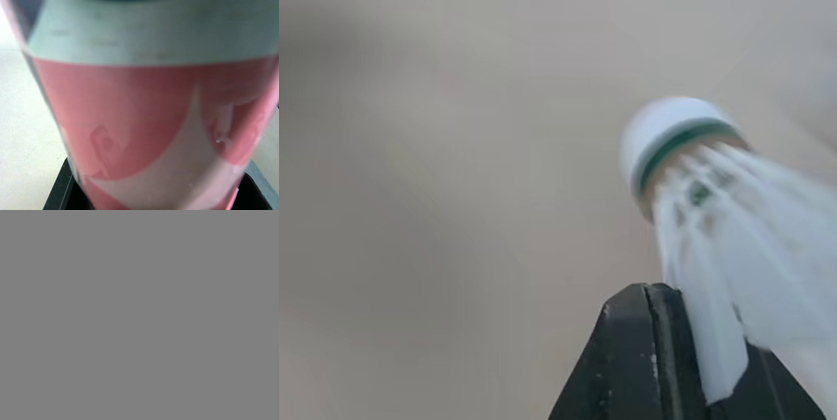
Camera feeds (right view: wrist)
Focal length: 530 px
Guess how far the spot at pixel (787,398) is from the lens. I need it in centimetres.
Approx. 6.0 centimetres.
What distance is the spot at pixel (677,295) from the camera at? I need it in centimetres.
Approx. 7.6 centimetres.
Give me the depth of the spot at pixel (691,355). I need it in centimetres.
Approx. 6.5 centimetres.
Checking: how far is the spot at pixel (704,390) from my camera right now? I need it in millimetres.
Approx. 61 millimetres.
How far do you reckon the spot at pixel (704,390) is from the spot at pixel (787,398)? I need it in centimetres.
Approx. 1.0 centimetres.
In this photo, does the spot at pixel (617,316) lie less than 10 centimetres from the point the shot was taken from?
Yep.
